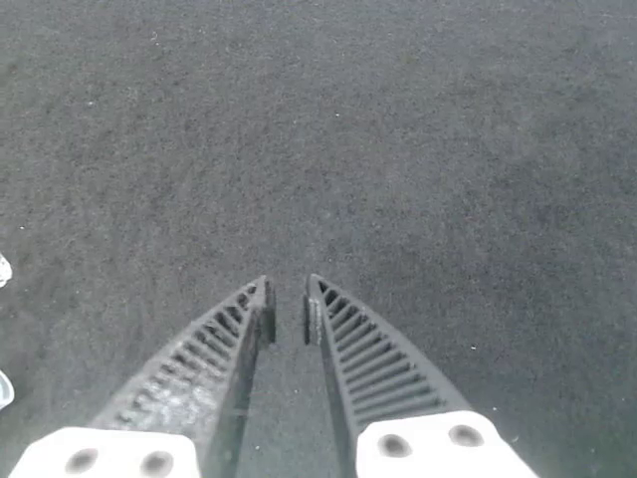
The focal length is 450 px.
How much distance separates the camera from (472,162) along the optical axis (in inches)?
8.11

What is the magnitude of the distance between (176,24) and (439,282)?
0.203 m

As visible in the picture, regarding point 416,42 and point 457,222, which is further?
point 416,42

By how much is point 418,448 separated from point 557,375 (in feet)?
0.391

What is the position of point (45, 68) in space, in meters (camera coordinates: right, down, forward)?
(-0.150, -0.093, 0.254)

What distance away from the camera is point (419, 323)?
0.179m

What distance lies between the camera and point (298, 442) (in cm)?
16.6

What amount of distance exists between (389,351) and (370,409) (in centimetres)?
1.9

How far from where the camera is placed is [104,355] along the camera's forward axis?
18.5 cm

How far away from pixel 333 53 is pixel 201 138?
0.083 meters

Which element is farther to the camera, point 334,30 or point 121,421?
point 334,30

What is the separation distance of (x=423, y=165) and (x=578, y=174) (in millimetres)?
67

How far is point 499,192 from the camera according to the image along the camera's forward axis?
0.199 meters

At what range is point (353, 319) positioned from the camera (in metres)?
0.114

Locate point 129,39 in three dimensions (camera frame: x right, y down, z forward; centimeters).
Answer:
(-10.3, -11.0, 25.6)

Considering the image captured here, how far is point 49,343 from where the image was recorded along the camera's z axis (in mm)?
189

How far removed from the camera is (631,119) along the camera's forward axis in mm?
209

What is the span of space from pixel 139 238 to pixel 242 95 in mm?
89

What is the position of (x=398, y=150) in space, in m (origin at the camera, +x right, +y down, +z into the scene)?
(0.041, -0.039, 0.212)

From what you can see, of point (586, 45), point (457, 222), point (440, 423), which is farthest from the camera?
point (586, 45)

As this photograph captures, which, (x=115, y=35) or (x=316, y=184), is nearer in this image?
(x=316, y=184)

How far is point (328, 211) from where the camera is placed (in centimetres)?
20.2

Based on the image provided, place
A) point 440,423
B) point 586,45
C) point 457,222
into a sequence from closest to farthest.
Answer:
point 440,423 → point 457,222 → point 586,45
